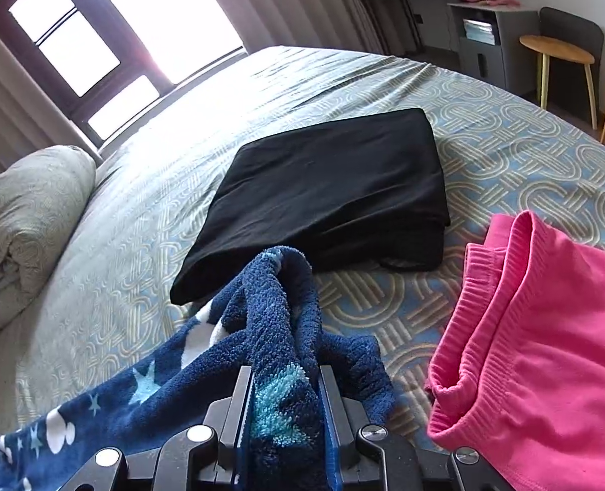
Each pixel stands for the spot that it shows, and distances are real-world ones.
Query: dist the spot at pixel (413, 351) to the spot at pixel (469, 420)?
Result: approx. 7.6 centimeters
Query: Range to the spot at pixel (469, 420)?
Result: approx. 11.3 centimeters
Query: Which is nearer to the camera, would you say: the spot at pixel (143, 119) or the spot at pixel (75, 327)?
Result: the spot at pixel (75, 327)
